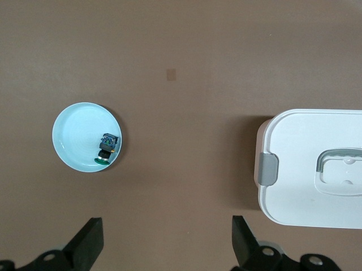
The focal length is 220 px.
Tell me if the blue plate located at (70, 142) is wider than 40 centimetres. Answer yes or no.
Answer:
no
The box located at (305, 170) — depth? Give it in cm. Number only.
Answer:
42.8
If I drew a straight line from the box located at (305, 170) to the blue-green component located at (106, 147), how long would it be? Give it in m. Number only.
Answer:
0.457
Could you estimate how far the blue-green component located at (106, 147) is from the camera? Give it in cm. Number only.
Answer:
55.9
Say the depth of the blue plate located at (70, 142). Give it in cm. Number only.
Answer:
59.0
